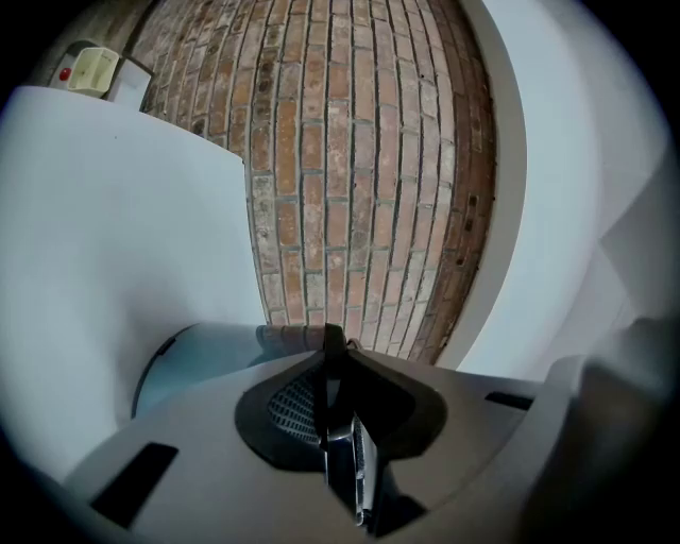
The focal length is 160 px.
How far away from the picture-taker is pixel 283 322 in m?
0.467

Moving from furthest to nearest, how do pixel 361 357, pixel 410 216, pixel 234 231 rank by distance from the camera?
pixel 410 216, pixel 234 231, pixel 361 357

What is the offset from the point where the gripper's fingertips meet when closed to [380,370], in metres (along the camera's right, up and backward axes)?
(0.015, 0.001, 0.035)

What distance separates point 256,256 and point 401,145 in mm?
452

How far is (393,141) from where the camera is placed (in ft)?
1.022

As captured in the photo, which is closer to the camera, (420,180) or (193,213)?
(193,213)

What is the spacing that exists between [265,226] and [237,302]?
0.603 ft

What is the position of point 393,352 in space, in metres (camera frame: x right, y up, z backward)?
(0.226, -0.326, -0.579)

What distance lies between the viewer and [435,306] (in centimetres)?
50.8

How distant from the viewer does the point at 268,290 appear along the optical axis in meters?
0.422

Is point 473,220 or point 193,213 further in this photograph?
point 473,220

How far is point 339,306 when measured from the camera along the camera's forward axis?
0.465 meters

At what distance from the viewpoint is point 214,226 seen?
0.225 m

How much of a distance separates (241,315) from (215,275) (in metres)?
0.123

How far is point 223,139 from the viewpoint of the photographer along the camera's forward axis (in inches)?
10.58

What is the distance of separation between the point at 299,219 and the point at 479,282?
57.6cm

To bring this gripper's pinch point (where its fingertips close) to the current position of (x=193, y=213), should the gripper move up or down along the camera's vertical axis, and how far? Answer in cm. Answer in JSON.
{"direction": "up", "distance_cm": 13.4}

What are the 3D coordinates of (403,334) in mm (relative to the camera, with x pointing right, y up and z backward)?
(243, -235, -542)

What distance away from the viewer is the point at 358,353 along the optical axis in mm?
95

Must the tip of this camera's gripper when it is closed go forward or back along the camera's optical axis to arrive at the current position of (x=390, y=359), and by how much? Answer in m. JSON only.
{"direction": "back", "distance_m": 0.024}

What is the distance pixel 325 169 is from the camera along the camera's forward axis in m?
0.327

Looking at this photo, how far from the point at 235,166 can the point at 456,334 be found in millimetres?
843

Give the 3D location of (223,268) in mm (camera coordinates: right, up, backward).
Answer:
(-207, 3, -260)

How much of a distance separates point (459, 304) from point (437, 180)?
0.452 metres

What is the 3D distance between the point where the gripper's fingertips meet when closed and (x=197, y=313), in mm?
221

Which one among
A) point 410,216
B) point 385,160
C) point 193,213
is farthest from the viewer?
point 410,216
